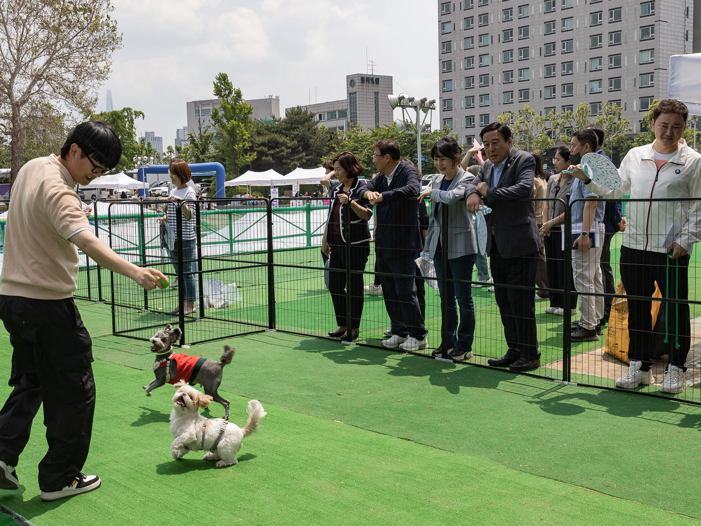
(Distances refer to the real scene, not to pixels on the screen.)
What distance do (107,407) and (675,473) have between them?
3.77m

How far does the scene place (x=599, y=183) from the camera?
18.9 ft

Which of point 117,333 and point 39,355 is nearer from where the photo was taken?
point 39,355

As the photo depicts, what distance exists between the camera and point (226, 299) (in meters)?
9.20

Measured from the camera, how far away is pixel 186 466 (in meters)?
3.87

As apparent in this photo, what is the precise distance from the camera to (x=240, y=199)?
7.84m

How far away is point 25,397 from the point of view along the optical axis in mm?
3358

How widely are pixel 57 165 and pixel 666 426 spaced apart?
3982mm

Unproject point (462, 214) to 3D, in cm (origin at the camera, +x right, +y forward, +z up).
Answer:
(99, 607, 42)

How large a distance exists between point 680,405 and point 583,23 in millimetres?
78775

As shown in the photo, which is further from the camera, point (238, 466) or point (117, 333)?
point (117, 333)

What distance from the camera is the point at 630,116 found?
72.5 meters

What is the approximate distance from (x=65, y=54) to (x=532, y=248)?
94.7 feet

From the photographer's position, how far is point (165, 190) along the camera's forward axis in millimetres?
34386

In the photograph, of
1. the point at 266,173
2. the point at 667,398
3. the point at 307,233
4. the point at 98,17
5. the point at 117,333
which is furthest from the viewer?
the point at 266,173

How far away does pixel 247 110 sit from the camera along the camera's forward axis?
50.0 meters

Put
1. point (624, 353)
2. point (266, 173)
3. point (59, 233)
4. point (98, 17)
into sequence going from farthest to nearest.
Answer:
point (266, 173) > point (98, 17) > point (624, 353) > point (59, 233)

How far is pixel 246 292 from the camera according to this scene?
1024 centimetres

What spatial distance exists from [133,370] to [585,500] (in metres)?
4.11

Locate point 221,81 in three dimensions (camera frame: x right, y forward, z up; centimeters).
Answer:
(-940, 4896, 1318)

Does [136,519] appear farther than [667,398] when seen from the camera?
No

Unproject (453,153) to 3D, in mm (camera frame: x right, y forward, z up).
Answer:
(923, 6163, 986)

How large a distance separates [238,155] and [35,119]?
22938mm
